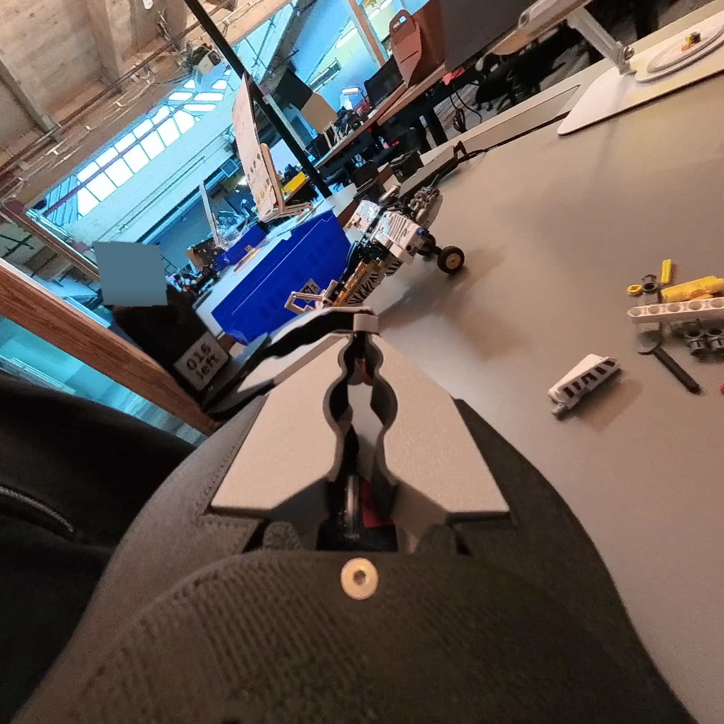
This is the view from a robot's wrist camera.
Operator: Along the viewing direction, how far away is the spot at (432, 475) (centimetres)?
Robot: About 7.1 centimetres
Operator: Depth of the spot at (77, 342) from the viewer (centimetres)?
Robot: About 154.2 centimetres
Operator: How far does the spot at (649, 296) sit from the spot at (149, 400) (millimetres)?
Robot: About 2080 millimetres
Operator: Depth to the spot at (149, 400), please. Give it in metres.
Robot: About 1.740 metres
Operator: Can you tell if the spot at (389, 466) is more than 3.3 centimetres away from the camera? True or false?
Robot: True
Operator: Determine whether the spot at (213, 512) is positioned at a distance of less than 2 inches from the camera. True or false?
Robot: False
